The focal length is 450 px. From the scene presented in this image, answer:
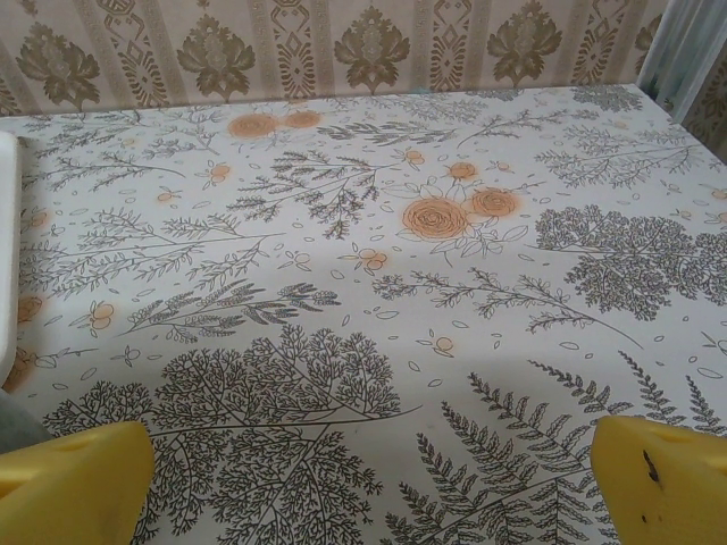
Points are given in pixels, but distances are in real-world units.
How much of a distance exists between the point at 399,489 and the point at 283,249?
14.6cm

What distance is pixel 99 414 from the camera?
190mm

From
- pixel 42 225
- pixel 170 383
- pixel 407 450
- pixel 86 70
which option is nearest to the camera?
pixel 407 450

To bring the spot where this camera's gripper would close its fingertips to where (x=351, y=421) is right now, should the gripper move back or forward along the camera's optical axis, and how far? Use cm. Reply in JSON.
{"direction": "forward", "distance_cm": 9.2}

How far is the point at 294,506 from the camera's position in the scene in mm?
163

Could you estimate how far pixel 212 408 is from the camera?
0.627ft

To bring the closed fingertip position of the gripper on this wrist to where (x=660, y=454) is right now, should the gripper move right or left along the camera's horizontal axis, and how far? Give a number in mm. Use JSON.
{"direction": "right", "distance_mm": 48}

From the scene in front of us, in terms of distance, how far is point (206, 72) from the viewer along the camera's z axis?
16.06 inches

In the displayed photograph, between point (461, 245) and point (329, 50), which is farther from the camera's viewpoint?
point (329, 50)

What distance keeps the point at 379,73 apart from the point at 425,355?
0.31 meters

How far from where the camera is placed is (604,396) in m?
0.19

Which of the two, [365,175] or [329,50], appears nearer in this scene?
[365,175]

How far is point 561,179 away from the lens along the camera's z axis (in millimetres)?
299

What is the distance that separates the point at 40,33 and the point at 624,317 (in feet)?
1.62

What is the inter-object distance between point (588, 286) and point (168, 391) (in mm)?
214

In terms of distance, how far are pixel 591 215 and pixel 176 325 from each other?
0.25 meters

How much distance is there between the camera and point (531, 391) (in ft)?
0.63

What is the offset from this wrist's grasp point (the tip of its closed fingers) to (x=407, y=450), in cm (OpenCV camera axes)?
(1.5, 3.6, 8.4)

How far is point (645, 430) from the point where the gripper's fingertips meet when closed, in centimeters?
5.2

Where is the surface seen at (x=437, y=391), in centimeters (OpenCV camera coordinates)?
(3.1, 5.2, 19.5)

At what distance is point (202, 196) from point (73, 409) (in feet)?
0.50

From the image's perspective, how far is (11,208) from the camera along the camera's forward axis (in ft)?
0.90

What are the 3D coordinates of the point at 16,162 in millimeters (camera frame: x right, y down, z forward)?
(-246, -77, 308)

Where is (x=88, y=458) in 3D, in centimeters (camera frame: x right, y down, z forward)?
(-4.7, 3.1, 7.4)

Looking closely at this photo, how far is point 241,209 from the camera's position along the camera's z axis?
0.29 m

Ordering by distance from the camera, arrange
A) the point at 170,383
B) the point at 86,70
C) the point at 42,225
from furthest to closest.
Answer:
the point at 86,70 → the point at 42,225 → the point at 170,383
